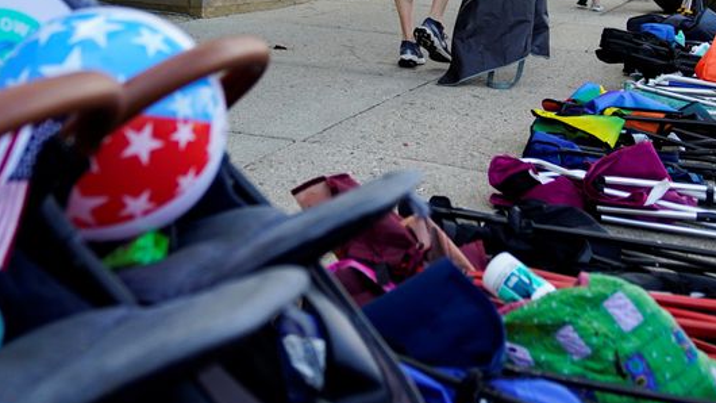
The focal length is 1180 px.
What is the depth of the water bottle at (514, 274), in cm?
291.0
